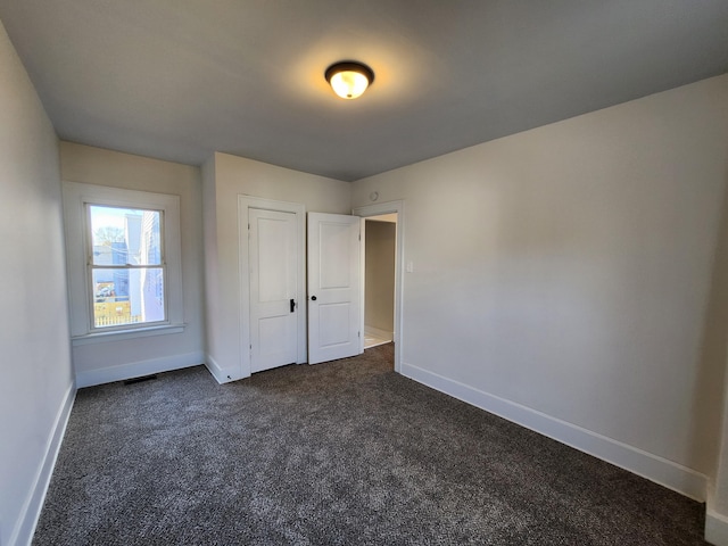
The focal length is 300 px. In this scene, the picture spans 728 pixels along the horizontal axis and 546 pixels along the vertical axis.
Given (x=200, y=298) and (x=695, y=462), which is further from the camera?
(x=200, y=298)

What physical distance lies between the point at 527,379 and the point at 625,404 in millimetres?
650

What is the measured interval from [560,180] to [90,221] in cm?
457

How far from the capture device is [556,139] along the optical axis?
2.38 metres

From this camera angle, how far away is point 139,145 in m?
3.04

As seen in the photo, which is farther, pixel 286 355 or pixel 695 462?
pixel 286 355

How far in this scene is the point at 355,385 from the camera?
3.38 metres

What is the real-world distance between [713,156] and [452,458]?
2.54 m

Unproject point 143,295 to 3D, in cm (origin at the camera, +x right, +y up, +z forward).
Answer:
(-263, -26, 354)

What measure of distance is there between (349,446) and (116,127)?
3364mm

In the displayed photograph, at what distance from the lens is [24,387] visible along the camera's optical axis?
1622 millimetres

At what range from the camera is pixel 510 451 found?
227 cm

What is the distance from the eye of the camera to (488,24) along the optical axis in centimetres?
142

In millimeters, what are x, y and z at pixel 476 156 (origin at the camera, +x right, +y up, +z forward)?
(1098, 1143, 2906)

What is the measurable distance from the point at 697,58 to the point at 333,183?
3.47m

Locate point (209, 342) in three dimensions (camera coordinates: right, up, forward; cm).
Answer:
(-195, -89, 376)

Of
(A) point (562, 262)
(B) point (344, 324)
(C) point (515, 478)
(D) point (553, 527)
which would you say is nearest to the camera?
(D) point (553, 527)

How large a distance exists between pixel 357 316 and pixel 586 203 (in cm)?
303

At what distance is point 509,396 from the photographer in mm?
2725

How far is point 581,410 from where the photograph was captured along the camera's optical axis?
7.53 ft

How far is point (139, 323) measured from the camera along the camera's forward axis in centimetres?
350

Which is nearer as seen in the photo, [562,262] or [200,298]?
[562,262]

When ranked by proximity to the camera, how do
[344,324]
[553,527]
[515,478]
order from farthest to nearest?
[344,324]
[515,478]
[553,527]
